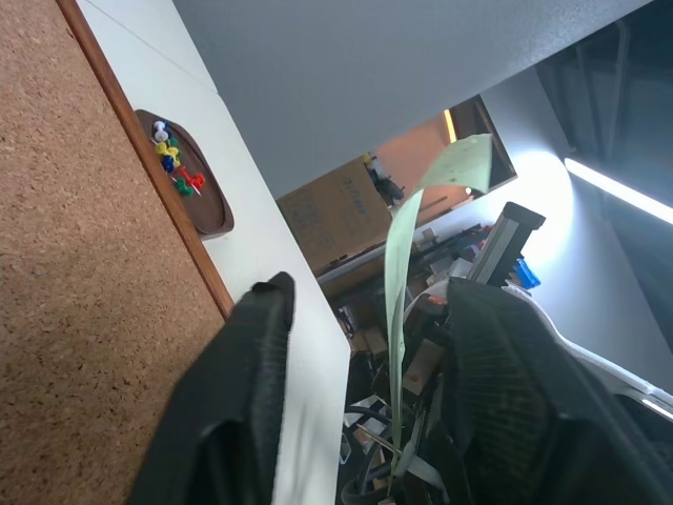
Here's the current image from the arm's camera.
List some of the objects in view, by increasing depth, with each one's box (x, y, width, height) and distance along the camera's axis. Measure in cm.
1. cork board: [0, 0, 223, 504]; 14.6 cm
2. push pin: [155, 142, 13, 14]; 25.6 cm
3. push pin: [175, 178, 18, 19]; 26.2 cm
4. push pin: [154, 130, 15, 12]; 26.5 cm
5. push pin: [191, 174, 14, 15]; 29.7 cm
6. brown tray: [136, 109, 98, 127]; 30.2 cm

